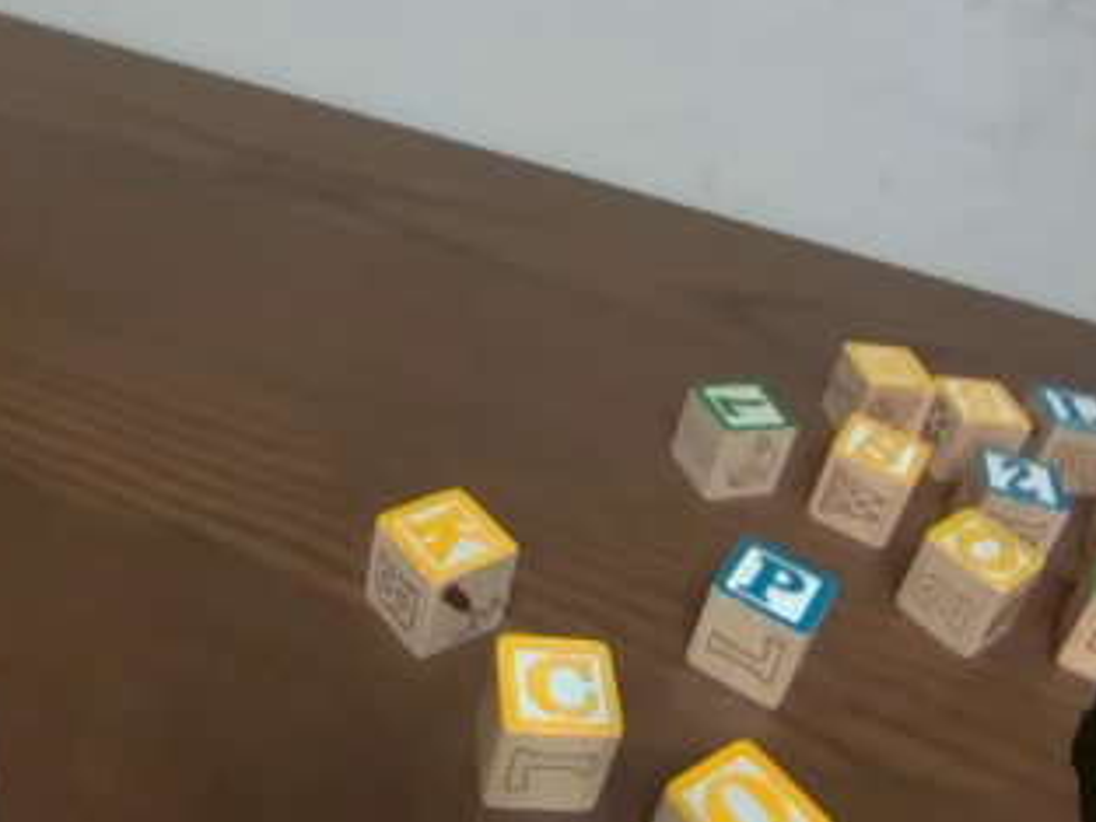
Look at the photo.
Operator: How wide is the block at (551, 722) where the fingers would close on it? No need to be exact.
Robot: It's about 3 cm across.
